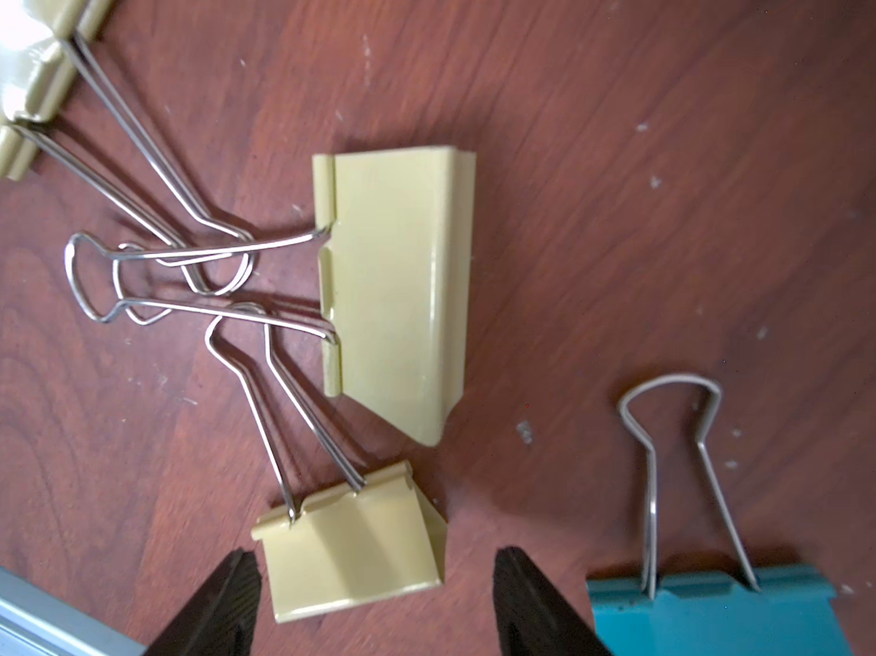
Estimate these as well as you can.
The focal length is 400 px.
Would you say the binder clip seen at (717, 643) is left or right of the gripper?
right
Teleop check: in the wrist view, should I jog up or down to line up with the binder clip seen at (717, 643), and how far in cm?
down 1.3 centimeters
